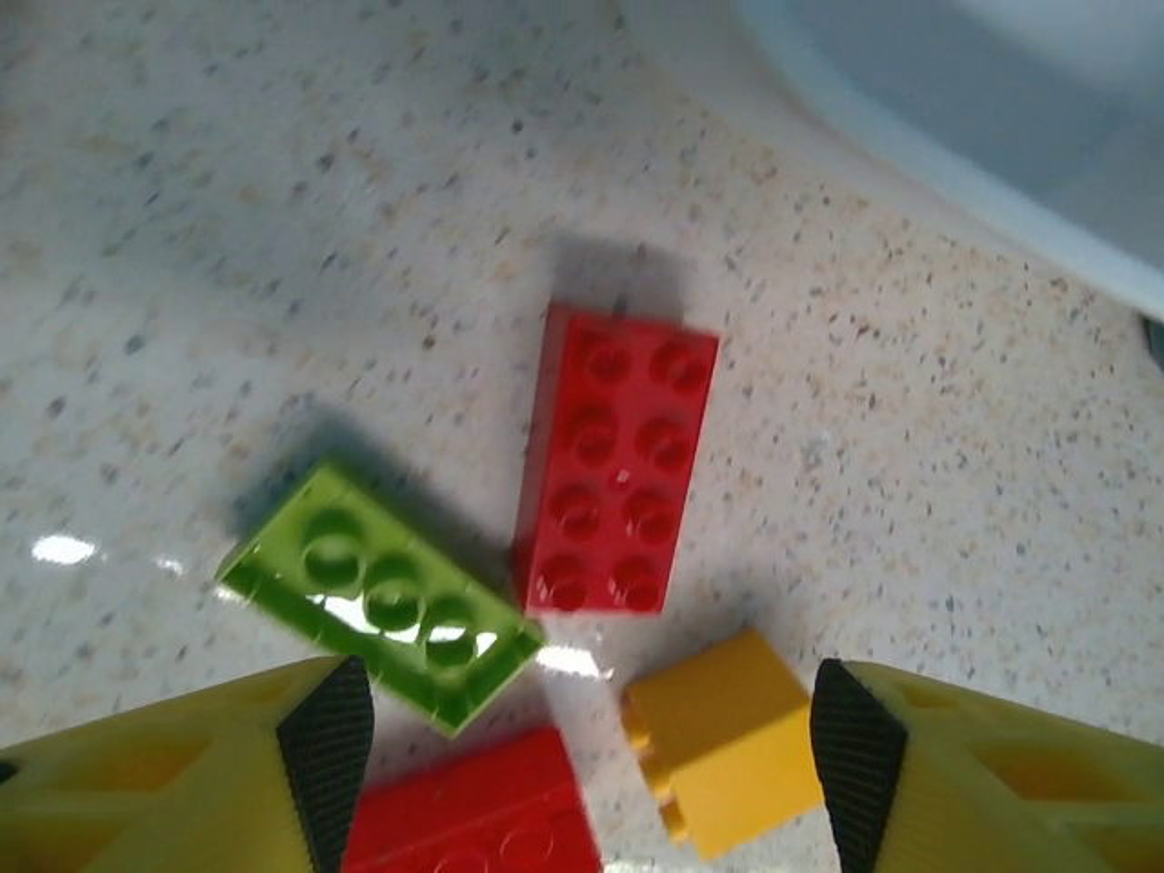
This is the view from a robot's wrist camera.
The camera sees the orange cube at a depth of 160 millimeters.
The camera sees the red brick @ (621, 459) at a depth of 142 millimeters.
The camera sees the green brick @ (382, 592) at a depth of 149 millimeters.
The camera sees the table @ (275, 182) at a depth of 129 millimeters.
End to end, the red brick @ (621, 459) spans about 63 millimeters.
